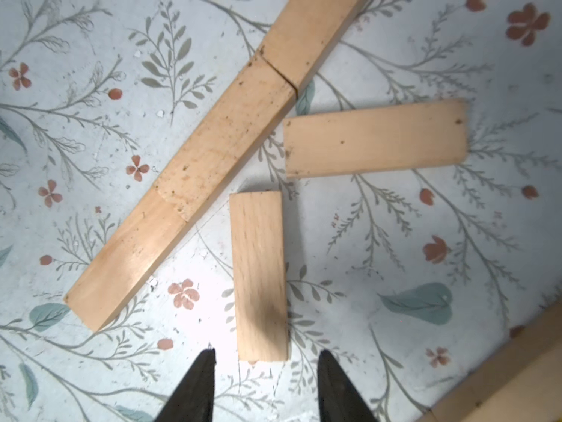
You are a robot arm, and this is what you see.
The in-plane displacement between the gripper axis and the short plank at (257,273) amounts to 6 millimeters left and 14 millimeters up.
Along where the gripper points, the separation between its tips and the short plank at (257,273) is 33 millimeters.
